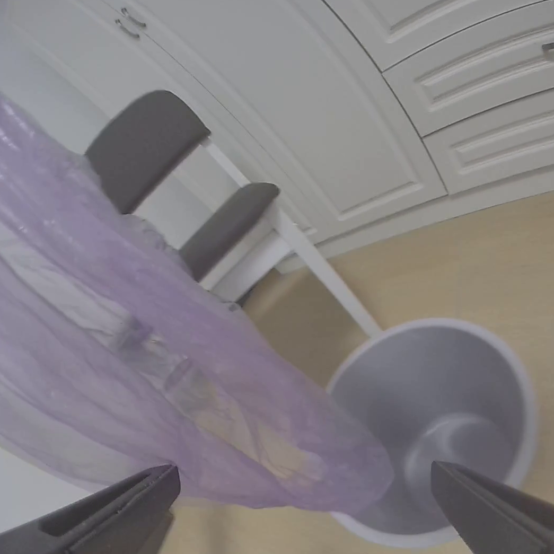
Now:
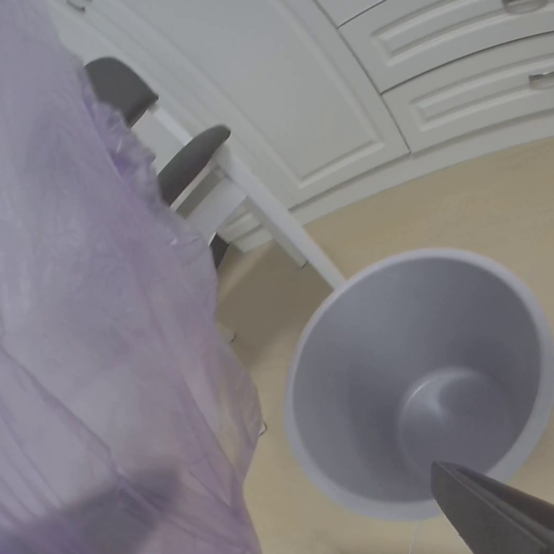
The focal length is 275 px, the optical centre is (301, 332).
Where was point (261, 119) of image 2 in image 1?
[307, 155]
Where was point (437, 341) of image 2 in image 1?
[450, 391]
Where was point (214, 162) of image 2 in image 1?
[263, 221]
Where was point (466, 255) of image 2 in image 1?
[476, 330]
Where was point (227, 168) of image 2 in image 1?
[275, 223]
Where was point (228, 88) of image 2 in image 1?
[277, 124]
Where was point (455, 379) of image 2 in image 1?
[466, 423]
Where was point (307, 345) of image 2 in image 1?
[334, 389]
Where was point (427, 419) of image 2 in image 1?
[436, 457]
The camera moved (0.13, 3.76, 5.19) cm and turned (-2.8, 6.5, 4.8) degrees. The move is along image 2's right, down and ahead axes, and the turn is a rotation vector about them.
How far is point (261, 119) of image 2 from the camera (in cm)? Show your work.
Same point in image 1: (307, 155)
Lens distortion: too large to triangulate
Depth by eye ≈ 63.3 cm
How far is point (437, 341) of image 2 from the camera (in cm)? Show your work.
Same point in image 1: (450, 391)
Lens distortion: too large to triangulate
Depth by eye ≈ 33.6 cm
